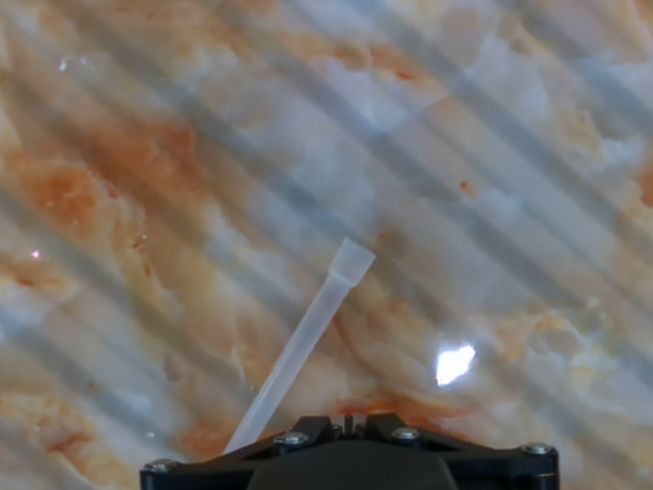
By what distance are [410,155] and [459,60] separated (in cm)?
4.4

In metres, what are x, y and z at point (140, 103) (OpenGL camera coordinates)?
(-0.077, 0.059, -0.275)

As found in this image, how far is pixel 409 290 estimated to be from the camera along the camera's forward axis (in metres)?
0.280

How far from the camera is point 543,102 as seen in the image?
0.892 ft

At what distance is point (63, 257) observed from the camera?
0.281m

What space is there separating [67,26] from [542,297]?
0.230 m

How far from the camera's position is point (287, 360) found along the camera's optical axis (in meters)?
0.283

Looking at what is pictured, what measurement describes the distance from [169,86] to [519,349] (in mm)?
188

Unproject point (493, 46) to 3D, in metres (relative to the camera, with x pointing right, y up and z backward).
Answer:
(0.070, 0.083, -0.270)

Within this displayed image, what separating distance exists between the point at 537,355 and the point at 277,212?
0.130m

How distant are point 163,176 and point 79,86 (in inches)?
1.96

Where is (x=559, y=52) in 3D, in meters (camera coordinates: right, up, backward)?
(0.098, 0.081, -0.270)

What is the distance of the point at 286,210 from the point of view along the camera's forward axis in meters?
0.278

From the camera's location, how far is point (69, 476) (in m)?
0.288

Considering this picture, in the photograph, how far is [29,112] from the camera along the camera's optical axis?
0.276 meters

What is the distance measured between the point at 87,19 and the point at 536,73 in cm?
18.7

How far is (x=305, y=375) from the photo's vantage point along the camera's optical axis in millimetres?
283

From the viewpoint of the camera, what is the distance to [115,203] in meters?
0.278
